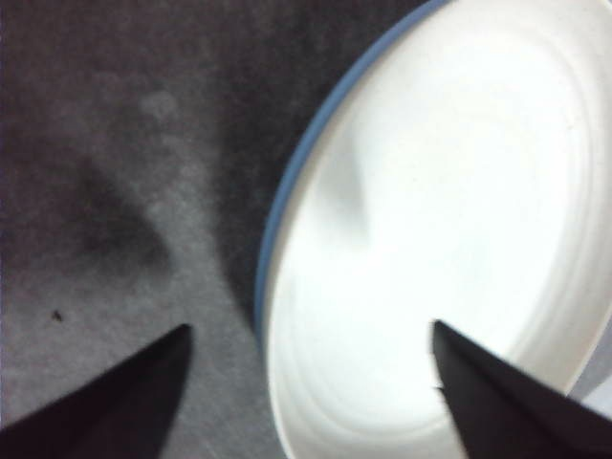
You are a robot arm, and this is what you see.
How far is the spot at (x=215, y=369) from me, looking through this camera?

164 millimetres

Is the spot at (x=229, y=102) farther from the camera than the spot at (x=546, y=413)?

Yes

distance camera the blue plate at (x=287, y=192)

122 millimetres

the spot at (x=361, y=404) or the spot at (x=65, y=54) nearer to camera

The spot at (x=65, y=54)

